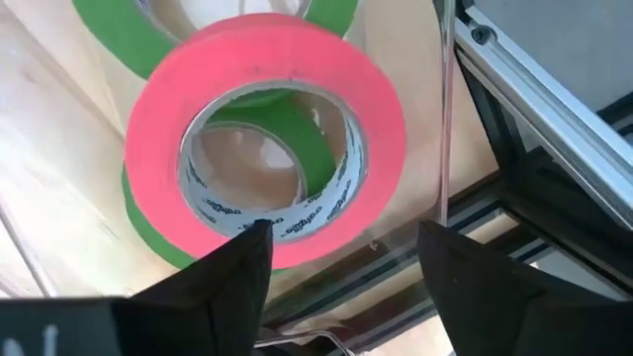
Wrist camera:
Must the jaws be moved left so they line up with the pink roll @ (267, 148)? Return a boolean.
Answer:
True
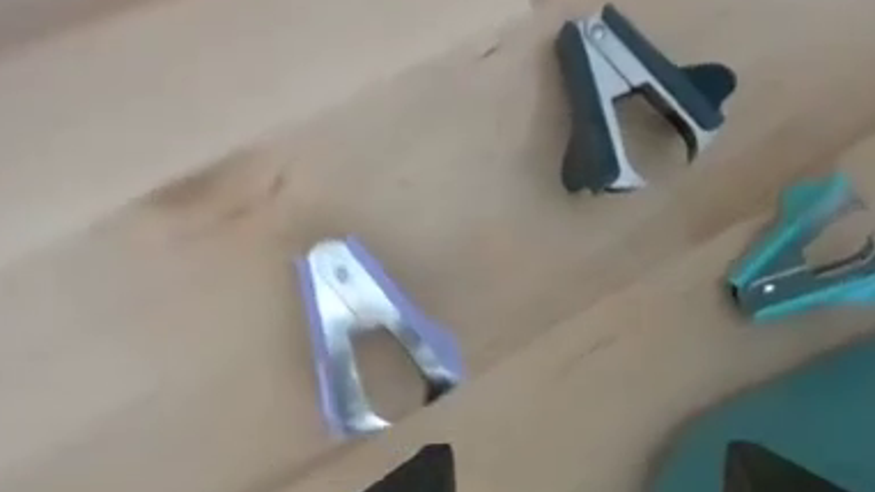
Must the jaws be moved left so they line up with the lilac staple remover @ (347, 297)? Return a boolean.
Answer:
True
